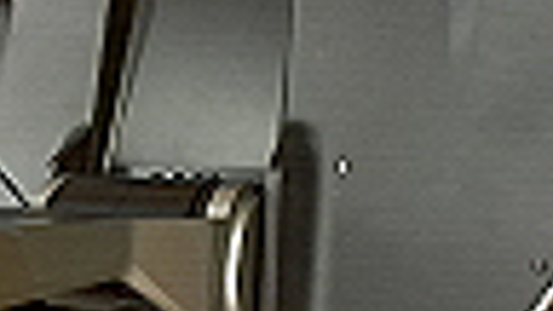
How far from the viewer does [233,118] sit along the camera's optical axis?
1.566 feet

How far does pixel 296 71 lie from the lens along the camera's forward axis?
17.19 inches

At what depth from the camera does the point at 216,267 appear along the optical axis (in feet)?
1.070

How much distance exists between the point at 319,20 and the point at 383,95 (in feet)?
0.282

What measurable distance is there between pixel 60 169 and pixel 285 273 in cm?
24.0

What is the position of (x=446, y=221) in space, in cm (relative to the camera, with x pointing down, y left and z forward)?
(4.8, -12.0, 38.4)

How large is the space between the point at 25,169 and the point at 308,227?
0.295m

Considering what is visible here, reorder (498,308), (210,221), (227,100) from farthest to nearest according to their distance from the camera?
(227,100) > (498,308) > (210,221)

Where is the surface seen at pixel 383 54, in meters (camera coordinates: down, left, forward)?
(-0.078, -0.081, 0.418)

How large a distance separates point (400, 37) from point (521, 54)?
0.084 metres

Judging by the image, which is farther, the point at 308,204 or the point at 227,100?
the point at 227,100

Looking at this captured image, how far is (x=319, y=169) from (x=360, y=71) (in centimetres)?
8.4

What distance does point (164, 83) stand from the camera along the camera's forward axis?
20.03 inches

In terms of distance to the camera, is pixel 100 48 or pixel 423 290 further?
pixel 100 48

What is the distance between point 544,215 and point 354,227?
0.126 m

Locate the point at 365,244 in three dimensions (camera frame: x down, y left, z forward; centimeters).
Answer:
(6.6, -6.5, 38.8)

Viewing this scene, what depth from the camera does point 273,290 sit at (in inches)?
15.00

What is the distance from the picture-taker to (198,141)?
19.06 inches

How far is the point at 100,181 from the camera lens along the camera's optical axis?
1.198 ft

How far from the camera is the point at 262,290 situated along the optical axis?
14.65 inches

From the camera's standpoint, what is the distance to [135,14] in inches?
20.92

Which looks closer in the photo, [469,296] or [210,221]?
[210,221]

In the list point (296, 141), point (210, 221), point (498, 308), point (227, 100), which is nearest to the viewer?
point (210, 221)
